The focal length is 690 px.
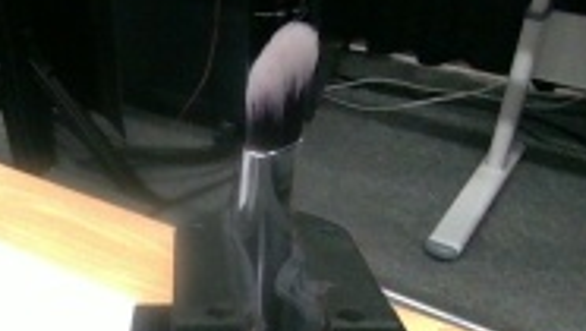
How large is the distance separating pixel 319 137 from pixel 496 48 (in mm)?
616

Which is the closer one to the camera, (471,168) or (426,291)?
(426,291)

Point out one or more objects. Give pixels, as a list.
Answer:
- makeup brush (275, 111)

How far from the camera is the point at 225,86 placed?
5.443ft

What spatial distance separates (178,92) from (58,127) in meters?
0.32

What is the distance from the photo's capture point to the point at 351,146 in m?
1.83

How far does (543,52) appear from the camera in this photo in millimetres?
1590

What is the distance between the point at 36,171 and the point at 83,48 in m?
0.34

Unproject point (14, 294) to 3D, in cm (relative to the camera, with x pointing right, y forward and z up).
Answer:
(-17.4, 40.3, -8.0)

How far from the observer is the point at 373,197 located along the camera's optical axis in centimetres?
164.8

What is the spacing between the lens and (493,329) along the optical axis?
1311mm

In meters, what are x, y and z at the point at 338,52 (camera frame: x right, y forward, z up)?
(0.134, 2.255, 0.352)

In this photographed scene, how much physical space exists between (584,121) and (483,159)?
0.33 metres

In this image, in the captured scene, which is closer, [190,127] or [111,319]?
[111,319]

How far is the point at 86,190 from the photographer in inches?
62.42

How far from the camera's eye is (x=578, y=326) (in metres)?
1.33

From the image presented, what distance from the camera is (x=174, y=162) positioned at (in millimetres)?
1700

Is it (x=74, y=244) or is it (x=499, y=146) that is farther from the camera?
(x=499, y=146)
